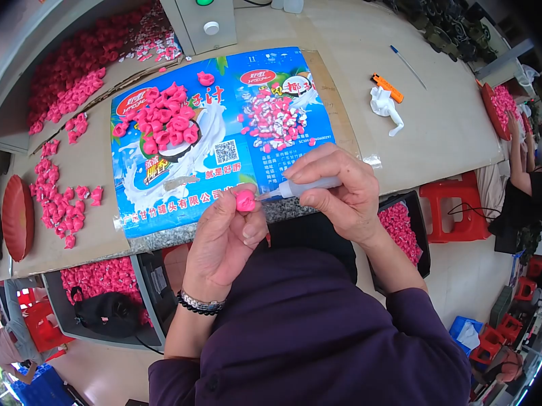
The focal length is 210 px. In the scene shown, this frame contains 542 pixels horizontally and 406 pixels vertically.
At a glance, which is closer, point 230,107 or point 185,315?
point 185,315

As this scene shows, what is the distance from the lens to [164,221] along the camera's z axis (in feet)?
0.999

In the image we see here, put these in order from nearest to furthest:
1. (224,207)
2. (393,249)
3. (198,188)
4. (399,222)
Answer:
1. (224,207)
2. (393,249)
3. (198,188)
4. (399,222)

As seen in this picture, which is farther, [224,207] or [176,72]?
[176,72]

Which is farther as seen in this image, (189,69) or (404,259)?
(189,69)

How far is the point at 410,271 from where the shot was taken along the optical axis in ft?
0.882

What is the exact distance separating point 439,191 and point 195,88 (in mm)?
1442

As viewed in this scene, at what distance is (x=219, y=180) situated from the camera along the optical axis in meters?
0.313

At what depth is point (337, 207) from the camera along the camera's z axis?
19.3cm

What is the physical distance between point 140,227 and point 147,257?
7.45 inches

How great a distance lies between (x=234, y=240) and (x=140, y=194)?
0.189 metres

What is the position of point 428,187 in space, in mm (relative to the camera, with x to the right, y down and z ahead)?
(1072, -121, 1118)

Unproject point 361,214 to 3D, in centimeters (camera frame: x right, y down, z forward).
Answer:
(8.7, 1.0, 18.7)

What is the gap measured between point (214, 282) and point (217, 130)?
23.0 cm

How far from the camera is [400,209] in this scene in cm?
105.3

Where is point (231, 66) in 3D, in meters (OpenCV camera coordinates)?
(-0.070, -0.256, 0.322)

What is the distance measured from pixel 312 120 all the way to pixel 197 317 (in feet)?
1.181

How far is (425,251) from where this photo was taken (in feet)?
3.264

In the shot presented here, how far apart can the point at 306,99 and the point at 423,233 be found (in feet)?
3.722

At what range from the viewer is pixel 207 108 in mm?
316

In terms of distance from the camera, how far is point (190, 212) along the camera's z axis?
0.307 m

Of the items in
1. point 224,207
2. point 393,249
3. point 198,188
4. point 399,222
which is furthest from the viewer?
point 399,222

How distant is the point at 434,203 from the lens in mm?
1059
